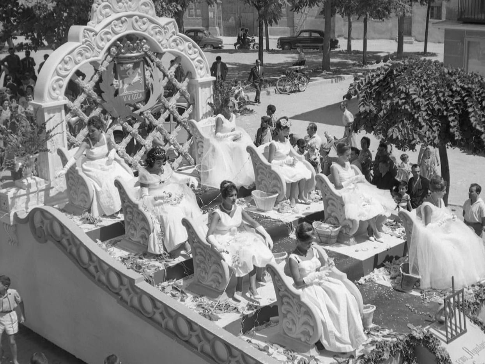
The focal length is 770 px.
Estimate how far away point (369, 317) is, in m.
9.320
